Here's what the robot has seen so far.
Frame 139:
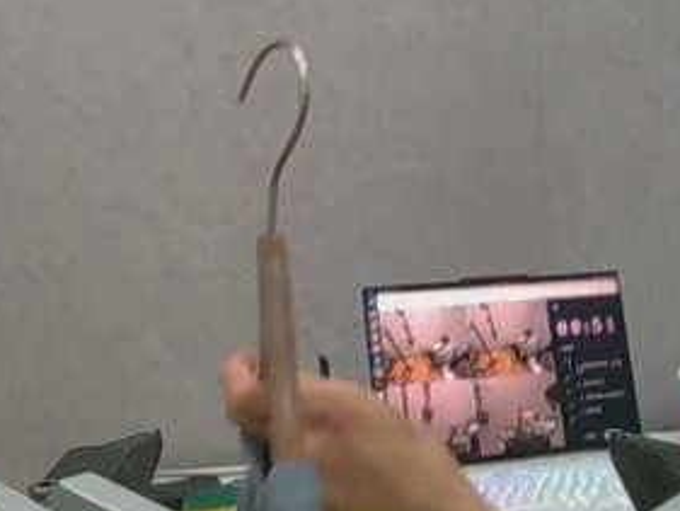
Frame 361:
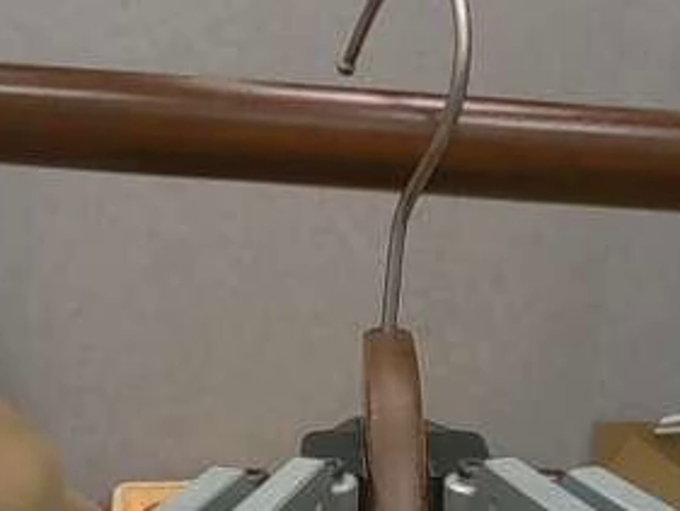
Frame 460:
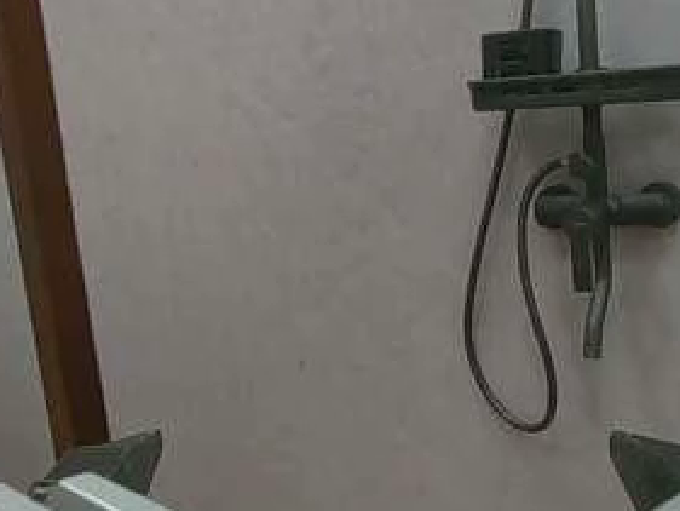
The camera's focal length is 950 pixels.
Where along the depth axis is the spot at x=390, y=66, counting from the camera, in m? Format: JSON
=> {"value_m": 1.42}
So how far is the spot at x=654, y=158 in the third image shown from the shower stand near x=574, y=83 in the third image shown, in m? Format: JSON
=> {"value_m": 0.18}
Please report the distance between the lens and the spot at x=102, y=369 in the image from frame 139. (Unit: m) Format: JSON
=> {"value_m": 1.36}
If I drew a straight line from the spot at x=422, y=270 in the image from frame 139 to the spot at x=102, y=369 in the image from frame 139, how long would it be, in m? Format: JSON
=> {"value_m": 0.48}
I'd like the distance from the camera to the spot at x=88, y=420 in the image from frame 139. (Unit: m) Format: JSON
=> {"value_m": 1.36}
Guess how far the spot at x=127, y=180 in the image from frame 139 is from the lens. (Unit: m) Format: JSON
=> {"value_m": 1.34}
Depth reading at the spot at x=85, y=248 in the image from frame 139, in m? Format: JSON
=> {"value_m": 1.34}
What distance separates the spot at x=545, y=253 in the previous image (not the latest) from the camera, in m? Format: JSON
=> {"value_m": 0.95}
